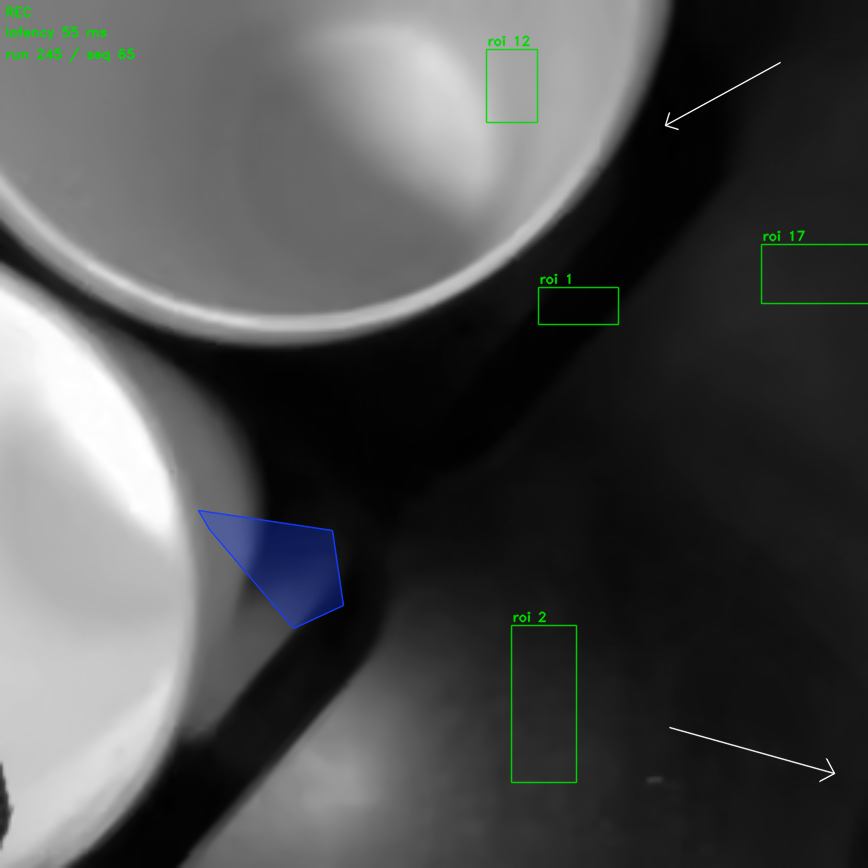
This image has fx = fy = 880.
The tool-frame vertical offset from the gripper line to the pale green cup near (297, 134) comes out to 0.058 metres up.
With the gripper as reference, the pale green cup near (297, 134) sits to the left.
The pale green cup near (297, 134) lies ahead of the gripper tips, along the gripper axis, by 0.102 metres.
